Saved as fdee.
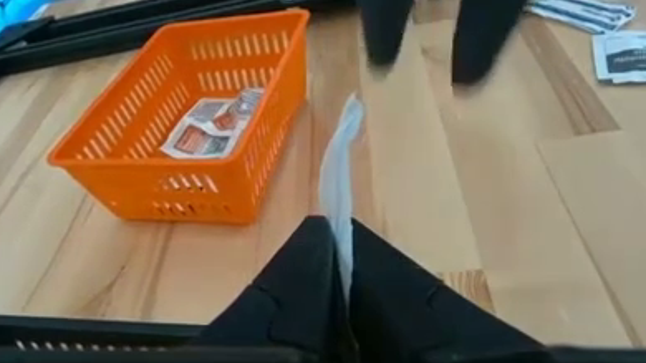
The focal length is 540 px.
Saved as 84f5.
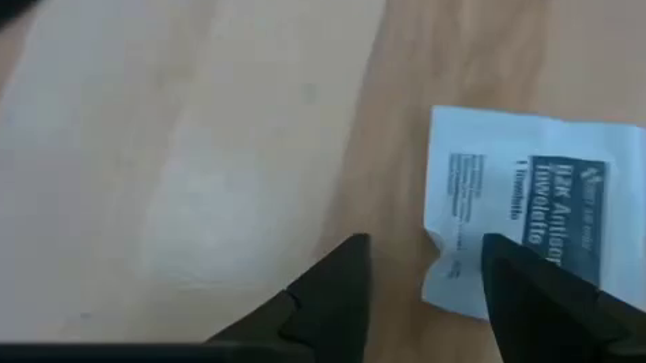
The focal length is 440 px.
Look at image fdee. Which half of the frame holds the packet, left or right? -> left
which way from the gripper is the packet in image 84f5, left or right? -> right
